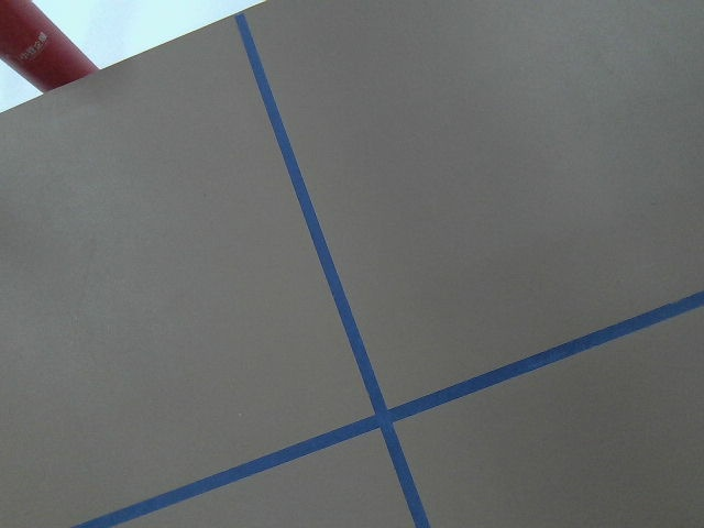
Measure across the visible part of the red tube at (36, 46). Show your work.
Real size ≈ 6.0 cm
Edge pixels: (14, 69), (56, 27)
Apparent size = √((56 - 14)² + (69 - 27)²) = 59 px
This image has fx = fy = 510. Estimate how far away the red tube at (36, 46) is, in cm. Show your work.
Distance = focal length · real size / apparent size = 510 · 6.0 / 59 = 51.9 cm
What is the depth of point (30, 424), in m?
0.43
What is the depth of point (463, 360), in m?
0.39
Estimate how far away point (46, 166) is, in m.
0.49
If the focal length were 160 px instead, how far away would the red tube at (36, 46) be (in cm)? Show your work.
Distance = focal length · real size / apparent size = 160 · 6.0 / 59 = 16.3 cm
